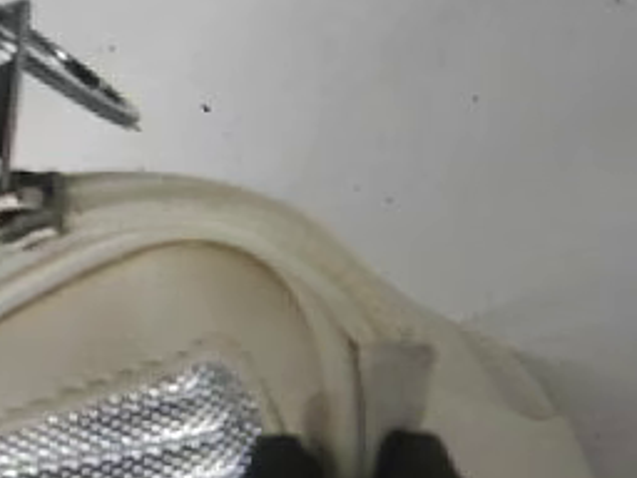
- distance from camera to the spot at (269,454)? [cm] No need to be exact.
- Its depth is about 11 cm.
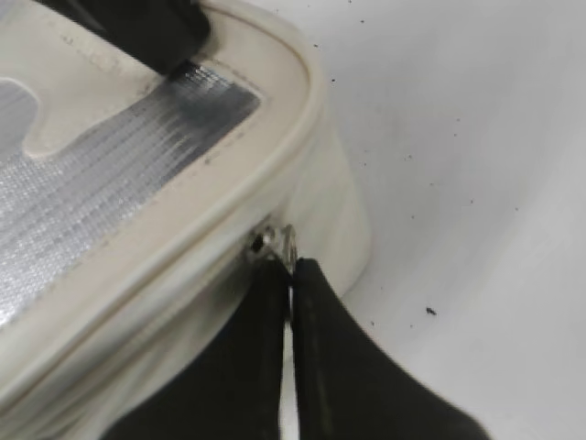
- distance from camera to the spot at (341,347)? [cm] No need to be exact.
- Its depth is about 8 cm.
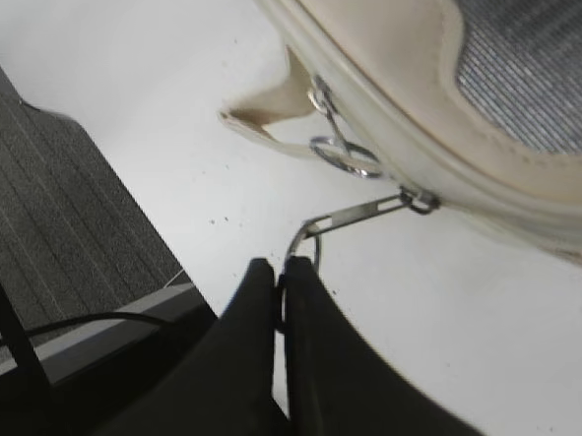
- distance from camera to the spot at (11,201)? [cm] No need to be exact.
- Its depth is about 126 cm.
